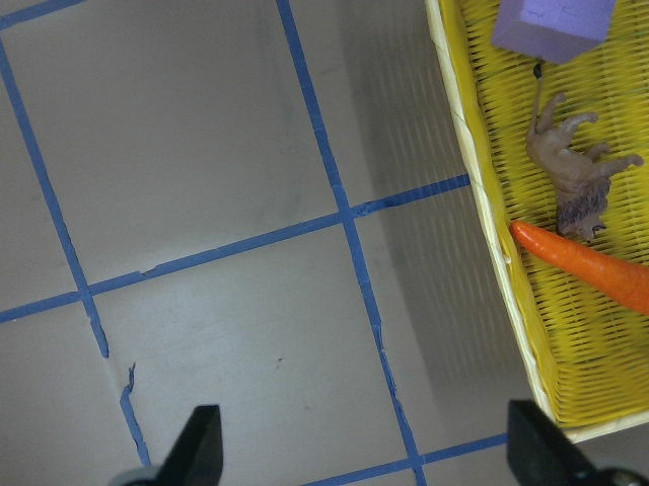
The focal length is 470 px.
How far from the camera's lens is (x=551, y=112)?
367mm

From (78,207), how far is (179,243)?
0.093 metres

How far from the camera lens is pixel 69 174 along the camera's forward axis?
0.402m

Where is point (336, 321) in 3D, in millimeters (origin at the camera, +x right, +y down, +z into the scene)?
(9, 67, 412)

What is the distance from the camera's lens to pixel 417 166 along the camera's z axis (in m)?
0.391

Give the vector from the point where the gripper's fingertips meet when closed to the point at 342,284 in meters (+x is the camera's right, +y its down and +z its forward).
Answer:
(0.002, -0.024, 0.247)

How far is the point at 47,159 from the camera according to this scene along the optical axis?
400 millimetres

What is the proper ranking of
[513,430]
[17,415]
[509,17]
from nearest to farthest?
[513,430] → [509,17] → [17,415]

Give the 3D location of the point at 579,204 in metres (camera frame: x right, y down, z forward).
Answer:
(0.193, -0.031, 0.358)

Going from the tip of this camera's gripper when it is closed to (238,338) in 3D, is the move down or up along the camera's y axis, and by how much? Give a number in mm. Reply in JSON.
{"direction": "down", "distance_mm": 26}

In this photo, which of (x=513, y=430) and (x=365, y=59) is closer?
(x=513, y=430)

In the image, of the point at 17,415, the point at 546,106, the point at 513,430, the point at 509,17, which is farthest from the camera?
the point at 17,415

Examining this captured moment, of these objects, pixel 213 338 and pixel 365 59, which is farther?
pixel 213 338

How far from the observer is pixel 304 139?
1.282 feet

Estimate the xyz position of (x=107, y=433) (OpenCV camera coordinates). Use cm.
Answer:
(-20.2, 17.6, 43.5)

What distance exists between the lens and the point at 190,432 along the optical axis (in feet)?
0.415

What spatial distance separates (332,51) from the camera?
1.248ft

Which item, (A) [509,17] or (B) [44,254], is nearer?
(A) [509,17]

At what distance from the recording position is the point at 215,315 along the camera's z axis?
16.34 inches

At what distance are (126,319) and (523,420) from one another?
1.209 feet

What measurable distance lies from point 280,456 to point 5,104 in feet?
1.278

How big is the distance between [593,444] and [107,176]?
19.24 inches

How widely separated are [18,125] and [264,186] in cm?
21.5

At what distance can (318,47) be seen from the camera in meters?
0.380

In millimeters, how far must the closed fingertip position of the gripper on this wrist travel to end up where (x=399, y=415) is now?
284

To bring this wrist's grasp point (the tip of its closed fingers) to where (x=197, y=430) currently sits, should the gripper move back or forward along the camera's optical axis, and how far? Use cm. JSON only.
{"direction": "back", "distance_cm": 3.3}

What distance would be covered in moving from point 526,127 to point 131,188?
33.2 centimetres
